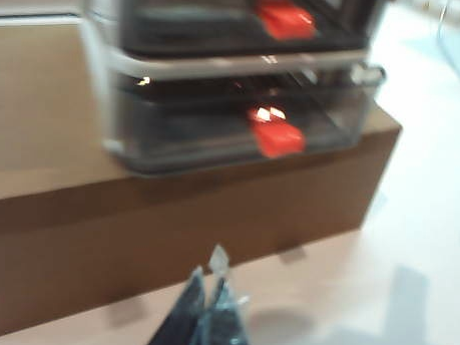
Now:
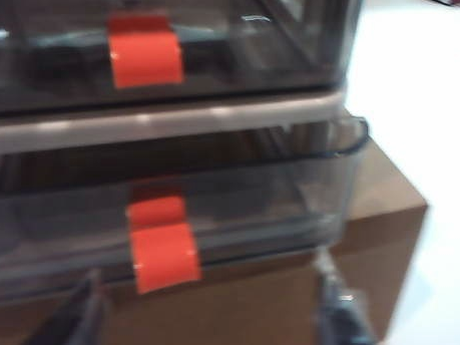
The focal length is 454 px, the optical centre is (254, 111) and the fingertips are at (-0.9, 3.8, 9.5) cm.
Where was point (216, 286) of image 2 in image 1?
[275, 176]
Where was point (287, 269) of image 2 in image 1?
[317, 167]
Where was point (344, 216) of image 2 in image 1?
[359, 131]
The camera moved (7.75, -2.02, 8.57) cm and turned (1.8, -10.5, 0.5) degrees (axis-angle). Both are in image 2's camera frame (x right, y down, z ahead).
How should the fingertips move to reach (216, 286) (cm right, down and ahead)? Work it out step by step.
Match in image 1: (275, 176)
Lens distortion: small
Corrected for the turn = (275, 176) rotated by (-1.8, 10.5, -0.5) degrees = (361, 192)
Disparity in x = 361 − 216 = 145 px
Pixels from centre = 361 − 254 = 107 px
Depth = (focal length × move right − pixels from centre × move ahead) / disparity = (454 × 7.75 − 107 × 8.57) / 145 = (3518.5 − 916.99) / 145 = 2601.51 / 145 = 17.9 cm
Right of the camera = (x − centre x) × depth / focal length = (216 − 254) × 17.9 / 454 = -1.5 cm
Down from the camera = (y − centre y) × depth / focal length = (286 − 111) × 17.9 / 454 = 6.9 cm
From the fingertips = (right, down, depth) − fingertips = (-1.5, 6.9, 17.9) − (-0.9, 3.8, 9.5) = (-0.6, 3.1, 8.4) cm
Would closing now pinch that exact spot? no
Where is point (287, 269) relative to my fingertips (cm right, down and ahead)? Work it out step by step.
Match in image 1: (317, 167)
Lens distortion: small
Corrected for the turn = (317, 167) rotated by (-1.8, 10.5, -0.5) degrees = (406, 183)
Disparity in x = 406 − 287 = 119 px
Pixels from centre = 406 − 254 = 152 px
Depth = (focal length × move right − pixels from centre × move ahead) / disparity = (454 × 7.75 − 152 × 8.57) / 119 = (3518.5 − 1302.64) / 119 = 2215.86 / 119 = 18.6 cm
Right of the camera = (x − centre x) × depth / focal length = (287 − 254) × 18.6 / 454 = 1.4 cm
Down from the camera = (y − centre y) × depth / focal length = (269 − 111) × 18.6 / 454 = 6.5 cm
From the fingertips = (right, down, depth) − fingertips = (1.4, 6.5, 18.6) − (-0.9, 3.8, 9.5) = (2.3, 2.7, 9.1) cm
Would closing now pinch that exact spot? no
